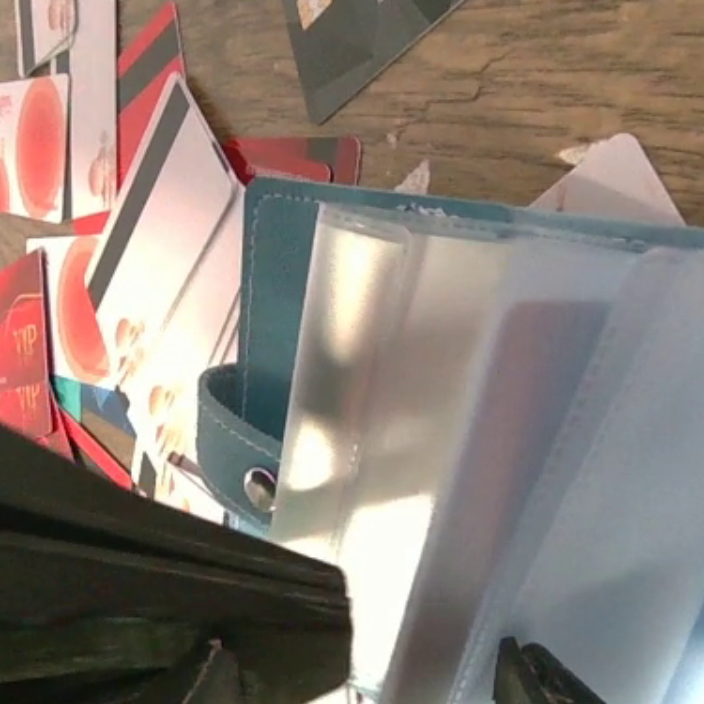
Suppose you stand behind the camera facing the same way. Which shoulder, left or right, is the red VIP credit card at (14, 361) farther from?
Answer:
right
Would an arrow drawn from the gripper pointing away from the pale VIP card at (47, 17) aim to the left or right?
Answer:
right
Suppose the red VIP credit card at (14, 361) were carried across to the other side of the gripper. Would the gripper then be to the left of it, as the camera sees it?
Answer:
yes
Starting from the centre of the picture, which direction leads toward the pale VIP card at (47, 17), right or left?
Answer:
left
